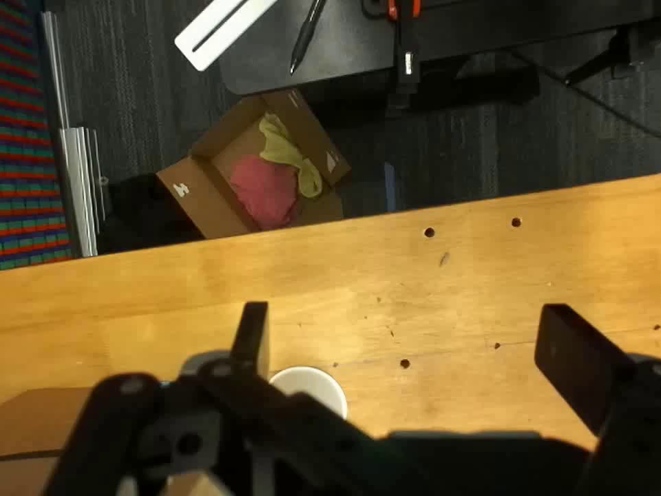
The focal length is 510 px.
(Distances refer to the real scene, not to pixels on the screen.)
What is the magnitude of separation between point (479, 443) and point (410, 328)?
41.3 cm

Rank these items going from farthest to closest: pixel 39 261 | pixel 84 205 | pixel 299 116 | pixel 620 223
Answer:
1. pixel 84 205
2. pixel 39 261
3. pixel 299 116
4. pixel 620 223

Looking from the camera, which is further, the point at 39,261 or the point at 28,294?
the point at 39,261

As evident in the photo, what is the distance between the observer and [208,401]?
0.107 meters

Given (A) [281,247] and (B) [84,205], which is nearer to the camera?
(A) [281,247]

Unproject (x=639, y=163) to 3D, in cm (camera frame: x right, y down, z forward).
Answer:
(82.6, -22.6, 139.0)

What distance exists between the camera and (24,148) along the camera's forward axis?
1.210 m

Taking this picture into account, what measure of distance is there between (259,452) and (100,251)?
4.963 ft

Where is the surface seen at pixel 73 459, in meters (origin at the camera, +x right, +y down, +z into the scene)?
(-0.044, 0.036, 0.085)

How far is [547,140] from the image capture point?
1.391 m

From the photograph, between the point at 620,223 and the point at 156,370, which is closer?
the point at 620,223

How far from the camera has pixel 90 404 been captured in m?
0.100

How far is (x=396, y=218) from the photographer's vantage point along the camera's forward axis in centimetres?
49.2

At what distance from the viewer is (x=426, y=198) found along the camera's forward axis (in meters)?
1.431

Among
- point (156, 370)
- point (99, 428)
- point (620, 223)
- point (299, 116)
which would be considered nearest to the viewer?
point (99, 428)

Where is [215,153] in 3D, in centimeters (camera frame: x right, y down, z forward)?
(-31.6, -26.1, 138.0)

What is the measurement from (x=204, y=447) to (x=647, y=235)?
49.1 cm

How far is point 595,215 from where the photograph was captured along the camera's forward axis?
48.1 cm

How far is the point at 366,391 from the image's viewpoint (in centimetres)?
51.4

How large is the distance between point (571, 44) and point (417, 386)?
121.4cm

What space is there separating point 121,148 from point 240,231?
1.696 feet

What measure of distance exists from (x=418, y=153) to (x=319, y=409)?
1.375m

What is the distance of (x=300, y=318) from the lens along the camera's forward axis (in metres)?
0.509
